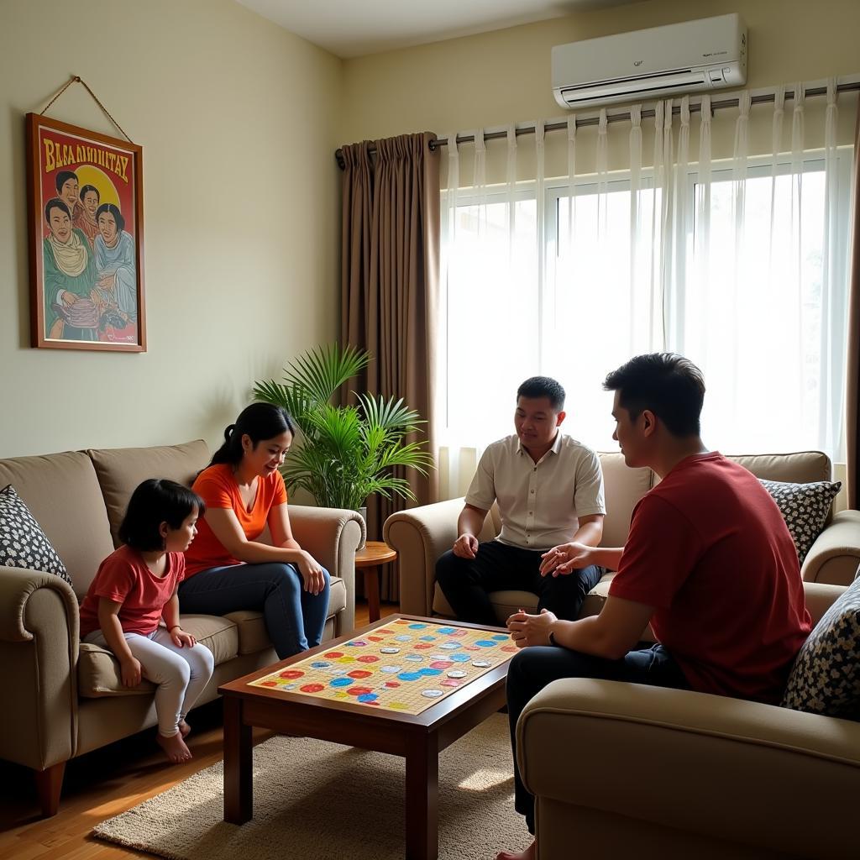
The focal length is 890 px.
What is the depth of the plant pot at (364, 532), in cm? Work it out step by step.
Edges: (362, 506), (362, 550)
True span: about 21.2 cm
Span in pixels = 550 - 506 = 44 px
Depth = focal length * true span / span in pixels = 890 * 21.2 / 44 = 428.8 cm
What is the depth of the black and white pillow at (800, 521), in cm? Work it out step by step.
Edges: (800, 483), (801, 565)
True span: about 29.2 cm
Span in pixels = sqrt((801 - 800)^2 + (565 - 483)^2) = 82 px
Depth = focal length * true span / span in pixels = 890 * 29.2 / 82 = 316.9 cm
